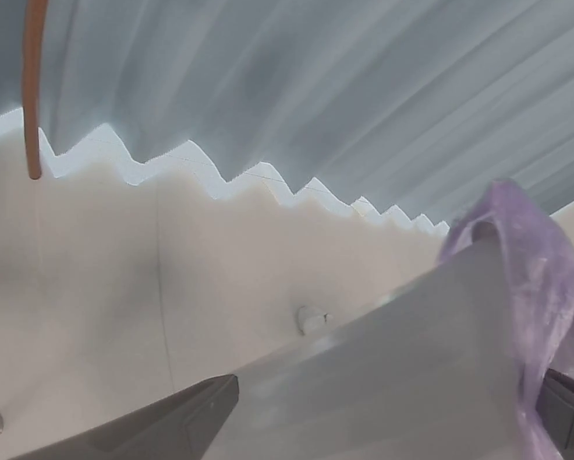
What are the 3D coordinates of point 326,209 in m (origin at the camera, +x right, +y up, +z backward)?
(0.123, 0.063, -0.939)

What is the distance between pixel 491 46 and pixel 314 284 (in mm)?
700

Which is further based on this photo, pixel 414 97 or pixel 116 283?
pixel 414 97

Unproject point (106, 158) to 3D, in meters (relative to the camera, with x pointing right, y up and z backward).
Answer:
(-0.390, 0.145, -0.616)

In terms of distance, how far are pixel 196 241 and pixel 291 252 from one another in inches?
9.57

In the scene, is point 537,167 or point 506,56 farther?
point 537,167

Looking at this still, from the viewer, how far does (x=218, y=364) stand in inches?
21.30

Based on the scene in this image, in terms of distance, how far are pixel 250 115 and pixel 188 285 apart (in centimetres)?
35.6

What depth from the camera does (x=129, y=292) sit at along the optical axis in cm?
52.6

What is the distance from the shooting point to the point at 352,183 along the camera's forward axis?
89.5 centimetres

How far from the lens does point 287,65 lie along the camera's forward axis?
512mm

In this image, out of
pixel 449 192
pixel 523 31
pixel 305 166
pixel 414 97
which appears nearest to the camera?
pixel 523 31

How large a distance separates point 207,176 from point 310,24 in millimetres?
429

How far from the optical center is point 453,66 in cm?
54.0

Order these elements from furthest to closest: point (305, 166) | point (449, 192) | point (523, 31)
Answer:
point (449, 192), point (305, 166), point (523, 31)

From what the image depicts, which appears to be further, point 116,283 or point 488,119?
point 488,119

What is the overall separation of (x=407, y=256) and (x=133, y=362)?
3.041 ft

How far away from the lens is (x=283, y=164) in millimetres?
817

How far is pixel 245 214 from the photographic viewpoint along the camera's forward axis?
0.760 metres

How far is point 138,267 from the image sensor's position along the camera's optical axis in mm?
556

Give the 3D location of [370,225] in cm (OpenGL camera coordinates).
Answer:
(29.2, 1.6, -103.4)

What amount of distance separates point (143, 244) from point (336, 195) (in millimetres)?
580

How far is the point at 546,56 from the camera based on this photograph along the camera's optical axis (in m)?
0.473
